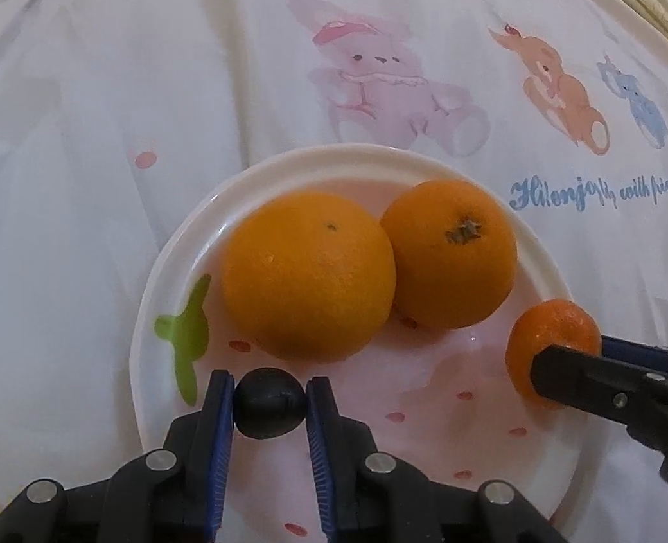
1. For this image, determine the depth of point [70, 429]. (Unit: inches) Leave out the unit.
4.4
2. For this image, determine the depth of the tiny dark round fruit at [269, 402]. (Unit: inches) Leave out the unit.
4.2
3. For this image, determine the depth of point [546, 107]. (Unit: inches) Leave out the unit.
10.1
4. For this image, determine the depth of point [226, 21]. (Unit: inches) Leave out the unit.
8.2
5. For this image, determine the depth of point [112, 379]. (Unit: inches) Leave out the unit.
5.0
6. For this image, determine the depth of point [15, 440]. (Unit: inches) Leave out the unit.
4.0
